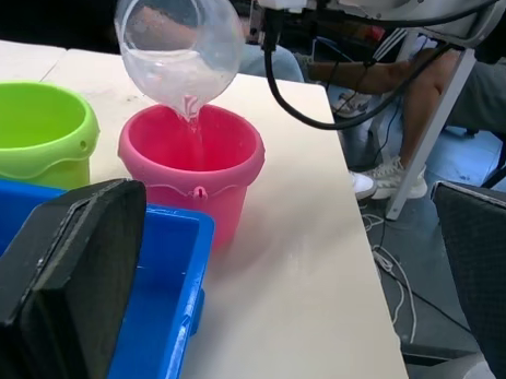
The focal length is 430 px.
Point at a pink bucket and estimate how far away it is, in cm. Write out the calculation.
Location: (159, 143)
Endpoints: (133, 117), (245, 194)
Span in pixels = sqrt((245 - 133)**2 + (194 - 117)**2) = 136 px
Physical span ~ 10.2 cm
Distance from the camera = focal length * physical span / span in pixels = 430 * 10.2 / 136 = 32.2 cm
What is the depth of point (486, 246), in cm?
7.9
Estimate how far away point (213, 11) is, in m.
0.267
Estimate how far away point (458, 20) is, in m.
0.319
